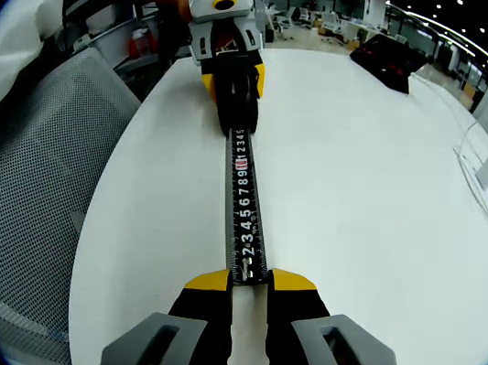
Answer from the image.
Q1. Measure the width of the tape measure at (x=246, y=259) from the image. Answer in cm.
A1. 2.3 cm

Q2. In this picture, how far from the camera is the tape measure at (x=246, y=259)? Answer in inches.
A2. 4.6 in

